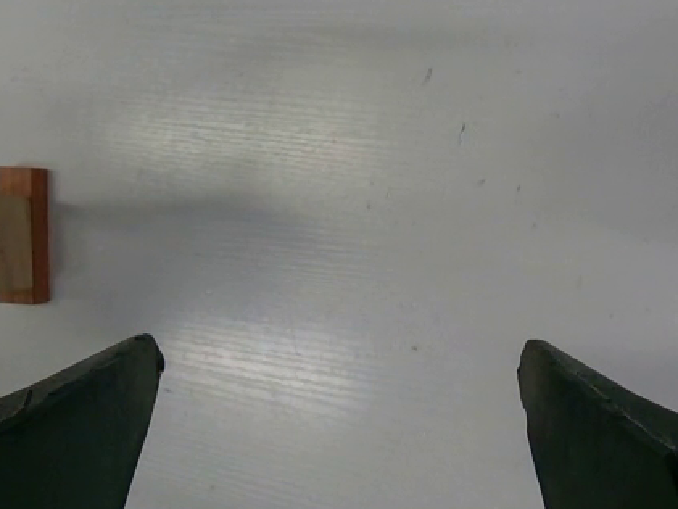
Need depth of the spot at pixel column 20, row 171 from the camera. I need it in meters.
0.413
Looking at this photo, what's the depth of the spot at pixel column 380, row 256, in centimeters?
36.2
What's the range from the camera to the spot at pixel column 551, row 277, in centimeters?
33.6
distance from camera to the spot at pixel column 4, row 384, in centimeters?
44.4
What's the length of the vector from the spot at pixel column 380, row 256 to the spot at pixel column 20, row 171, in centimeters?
24.1
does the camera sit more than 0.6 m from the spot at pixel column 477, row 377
Nope
